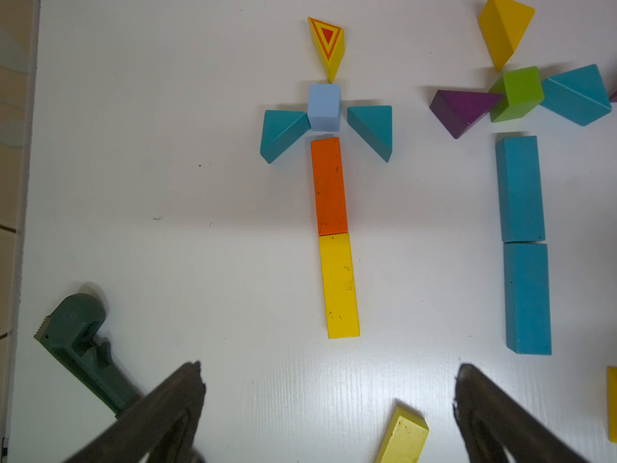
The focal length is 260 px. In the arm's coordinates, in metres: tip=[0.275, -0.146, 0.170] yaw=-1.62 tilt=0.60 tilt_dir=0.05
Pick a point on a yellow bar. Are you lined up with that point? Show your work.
Yellow bar: at (340, 301)
Spot straight below the gripper: (339, 310)
Error right in the picture ≈ 0.002 m
Error up in the picture ≈ 0.007 m
Picture right, in the arm's axes = (cos(yaw), sin(yaw)) = (cos(-1.62), sin(-1.62)) = (-0.049, -0.999)
Picture up, in the arm's axes = (-sin(yaw), cos(yaw)) = (0.999, -0.049)
Move = error right * picture right + error up * picture up = 0.002 * (-0.049, -0.999) + 0.007 * (0.999, -0.049) = (0.007, -0.002) m
Goal = tip + move = (0.275, -0.146) + (0.007, -0.002) = (0.282, -0.148) m
Length of the move = sqrt(0.007^2 + (-0.002)^2) = 0.007 m
Lined up (within 0.02 m)? 0.007 < 0.02, so yes
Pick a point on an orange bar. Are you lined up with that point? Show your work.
Orange bar: at (325, 148)
Spot straight below the gripper: (339, 310)
Error right in the picture ≈ -0.012 m
Error up in the picture ≈ 0.145 m
Picture right, in the arm's axes = (cos(yaw), sin(yaw)) = (cos(-1.62), sin(-1.62)) = (-0.049, -0.999)
Picture up, in the arm's axes = (-sin(yaw), cos(yaw)) = (0.999, -0.049)
Move = error right * picture right + error up * picture up = -0.012 * (-0.049, -0.999) + 0.145 * (0.999, -0.049) = (0.145, 0.005) m
Goal = tip + move = (0.275, -0.146) + (0.145, 0.005) = (0.420, -0.141) m
Length of the move = sqrt(0.145^2 + 0.005^2) = 0.145 m
Lined up (within 0.02 m)? 0.145 >= 0.02, so no
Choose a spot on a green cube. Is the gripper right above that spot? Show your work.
Green cube: at (520, 85)
Spot straight below the gripper: (339, 310)
Error right in the picture ≈ 0.161 m
Error up in the picture ≈ 0.183 m
Picture right, in the arm's axes = (cos(yaw), sin(yaw)) = (cos(-1.62), sin(-1.62)) = (-0.049, -0.999)
Picture up, in the arm's axes = (-sin(yaw), cos(yaw)) = (0.999, -0.049)
Move = error right * picture right + error up * picture up = 0.161 * (-0.049, -0.999) + 0.183 * (0.999, -0.049) = (0.175, -0.170) m
Goal = tip + move = (0.275, -0.146) + (0.175, -0.170) = (0.450, -0.316) m
Length of the move = sqrt(0.175^2 + (-0.170)^2) = 0.244 m
Lined up (within 0.02 m)? 0.244 >= 0.02, so no
